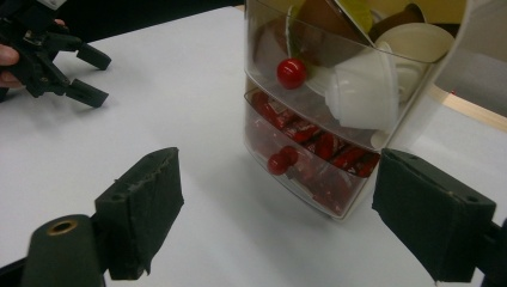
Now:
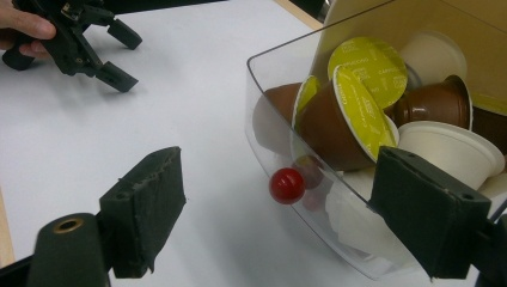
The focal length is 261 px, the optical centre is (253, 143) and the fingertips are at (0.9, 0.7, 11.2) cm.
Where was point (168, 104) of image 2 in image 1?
[140, 112]
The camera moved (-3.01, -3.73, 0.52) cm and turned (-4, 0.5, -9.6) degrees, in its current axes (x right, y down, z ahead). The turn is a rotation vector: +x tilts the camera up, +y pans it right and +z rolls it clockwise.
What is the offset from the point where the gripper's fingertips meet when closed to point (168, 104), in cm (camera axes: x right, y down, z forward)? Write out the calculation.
Same point in image 1: (140, 112)
Lens distortion: small
Without the rotation = (140, 112) rotated by (4, -0.5, 9.6) degrees = (144, 74)
Parallax in y = 74 - 104 = -30 px
Pixels from centre = 74 - 143 = -69 px
Depth = (focal length · move down - pixels from centre · move ahead) / parallax = (261 · (-3.73) - (-69) · 0.52) / (-30) = (-973.53 - (-35.88)) / (-30) = -937.65 / (-30) = 31.3 cm
Right of the camera = (x - centre x) · depth / focal length = (168 - 253) · 31.3 / 261 = -10.2 cm
Down from the camera = (y - centre y) · depth / focal length = (104 - 143) · 31.3 / 261 = -4.7 cm
From the fingertips = (right, down, depth) - fingertips = (-10.2, -4.7, 31.3) - (0.9, 0.7, 11.2) = (-11.1, -5.4, 20.1) cm
Between the fingers? no
